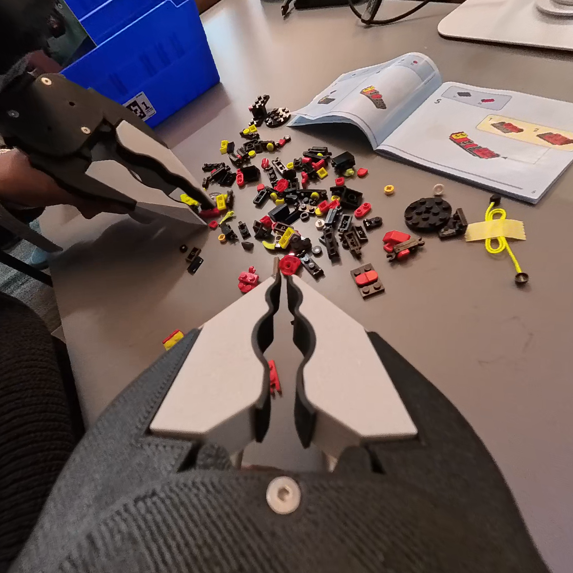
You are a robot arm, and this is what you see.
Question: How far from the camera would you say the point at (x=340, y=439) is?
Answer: About 0.066 meters

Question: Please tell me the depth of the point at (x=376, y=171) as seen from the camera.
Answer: About 0.259 meters

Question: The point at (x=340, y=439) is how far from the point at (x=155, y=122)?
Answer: About 0.512 meters

